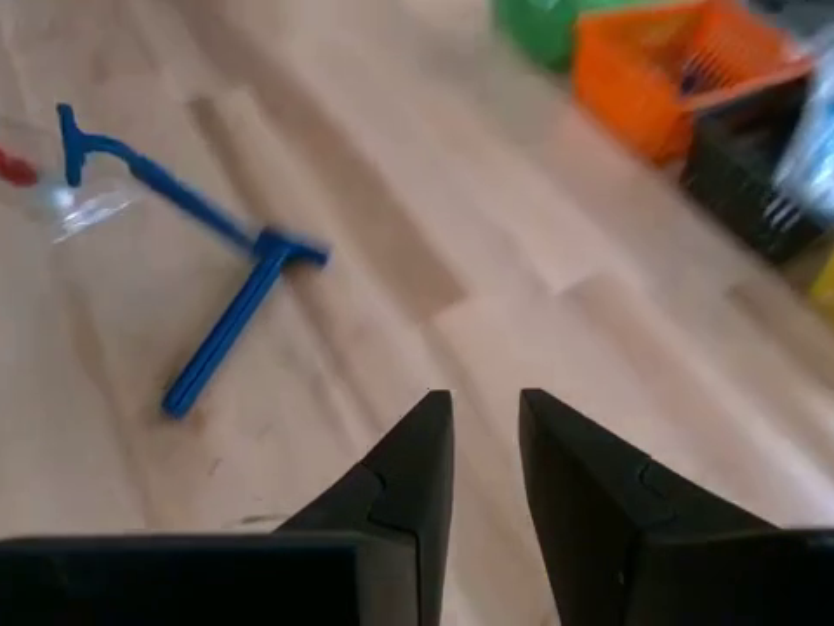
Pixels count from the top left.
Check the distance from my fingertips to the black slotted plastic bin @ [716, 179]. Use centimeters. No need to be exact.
31
